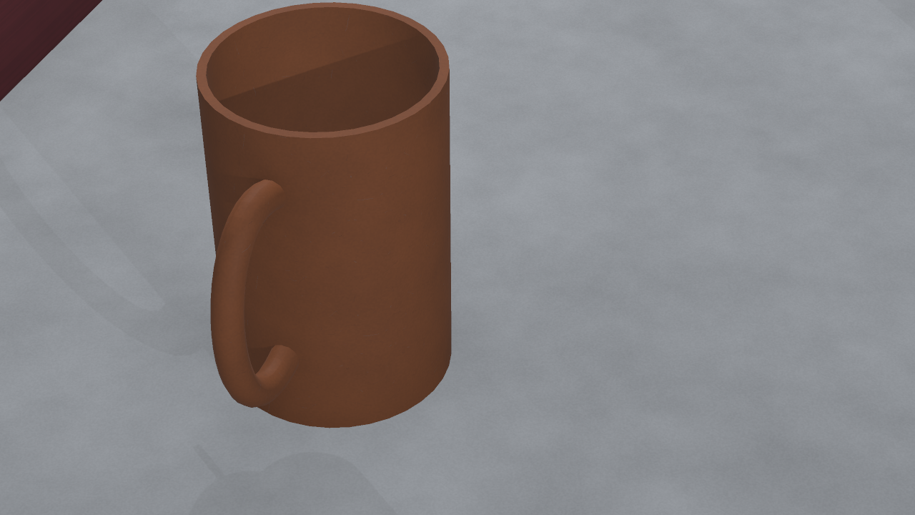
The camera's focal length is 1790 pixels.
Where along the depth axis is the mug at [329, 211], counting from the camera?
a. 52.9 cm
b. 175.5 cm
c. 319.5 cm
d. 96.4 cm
a.
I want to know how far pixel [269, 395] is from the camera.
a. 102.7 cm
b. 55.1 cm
b.
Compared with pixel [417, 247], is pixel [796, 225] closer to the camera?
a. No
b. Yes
a.
